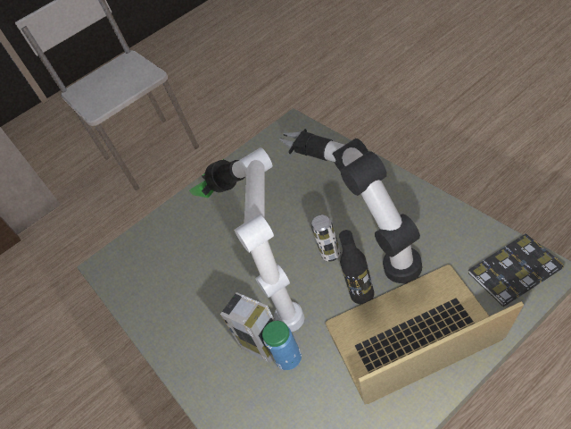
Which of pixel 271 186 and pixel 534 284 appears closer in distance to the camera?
pixel 534 284

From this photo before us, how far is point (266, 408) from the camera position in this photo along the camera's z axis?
131.8 centimetres

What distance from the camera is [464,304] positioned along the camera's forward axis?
1.35 metres

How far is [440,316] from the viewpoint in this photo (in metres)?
1.35

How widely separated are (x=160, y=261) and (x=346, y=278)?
608 millimetres

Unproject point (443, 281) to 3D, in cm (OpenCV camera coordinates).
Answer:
(37.9, 16.1, 140.6)

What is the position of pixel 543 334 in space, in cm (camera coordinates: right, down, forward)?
(85.6, 39.8, 194.4)

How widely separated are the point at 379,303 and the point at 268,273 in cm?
31.4

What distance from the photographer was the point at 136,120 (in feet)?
11.26

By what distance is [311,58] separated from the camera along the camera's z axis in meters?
3.40

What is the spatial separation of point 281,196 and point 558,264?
77.9 centimetres

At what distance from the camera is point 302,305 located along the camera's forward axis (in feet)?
4.86

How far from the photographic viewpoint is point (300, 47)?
11.496ft

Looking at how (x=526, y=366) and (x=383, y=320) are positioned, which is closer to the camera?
(x=383, y=320)

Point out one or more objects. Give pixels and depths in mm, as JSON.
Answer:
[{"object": "can", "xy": [326, 238], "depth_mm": 1476}, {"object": "book", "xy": [515, 269], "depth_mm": 1375}]

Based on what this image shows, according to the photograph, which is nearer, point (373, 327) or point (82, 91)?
point (373, 327)

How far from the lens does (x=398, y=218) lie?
1.35m

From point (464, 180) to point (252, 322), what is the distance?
149.7 centimetres
